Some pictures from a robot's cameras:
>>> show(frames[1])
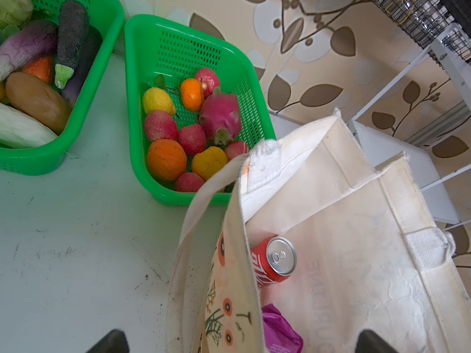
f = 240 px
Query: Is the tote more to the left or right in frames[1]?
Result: right
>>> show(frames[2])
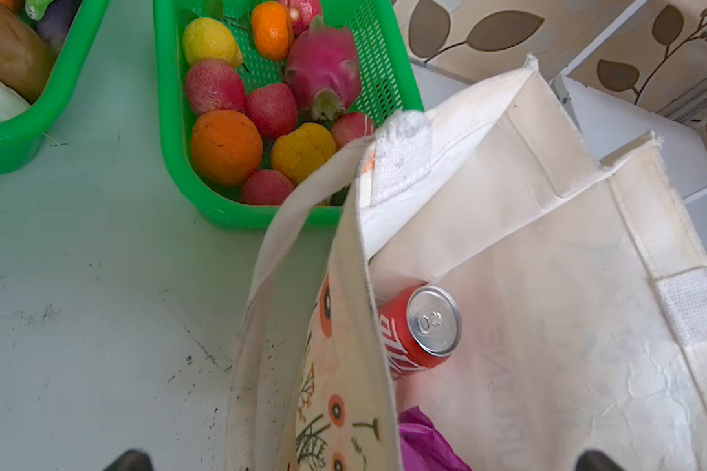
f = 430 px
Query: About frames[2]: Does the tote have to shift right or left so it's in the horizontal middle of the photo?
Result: left
